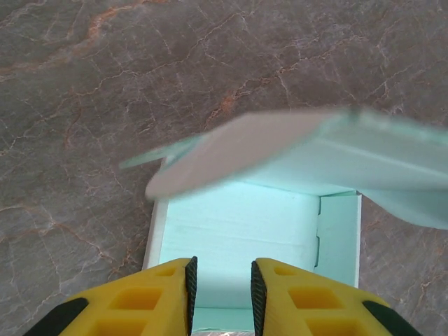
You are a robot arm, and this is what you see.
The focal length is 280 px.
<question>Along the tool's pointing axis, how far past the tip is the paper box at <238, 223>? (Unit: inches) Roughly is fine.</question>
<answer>4 in</answer>
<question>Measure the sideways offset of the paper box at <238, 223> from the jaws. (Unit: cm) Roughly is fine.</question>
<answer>right: 1 cm</answer>
